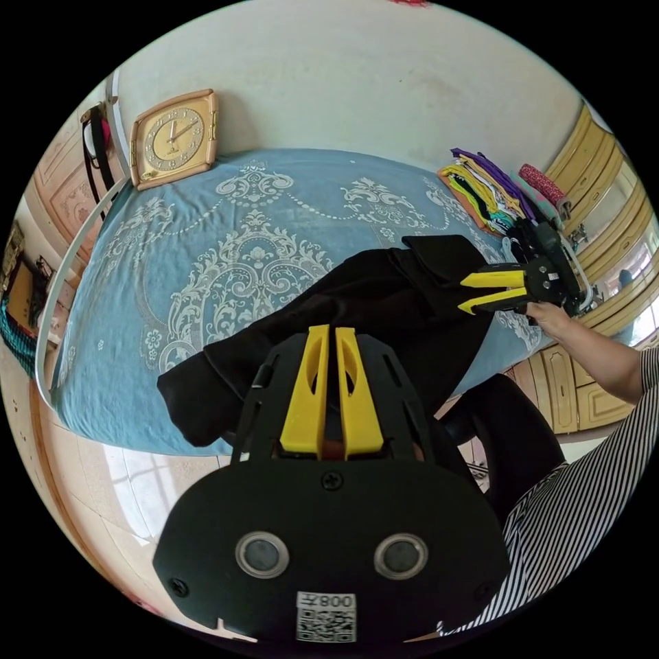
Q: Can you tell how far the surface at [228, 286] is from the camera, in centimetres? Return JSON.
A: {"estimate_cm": 39.5}
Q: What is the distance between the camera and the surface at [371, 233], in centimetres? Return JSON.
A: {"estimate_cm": 53.4}
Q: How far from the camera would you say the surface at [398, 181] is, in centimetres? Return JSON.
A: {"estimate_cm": 71.0}
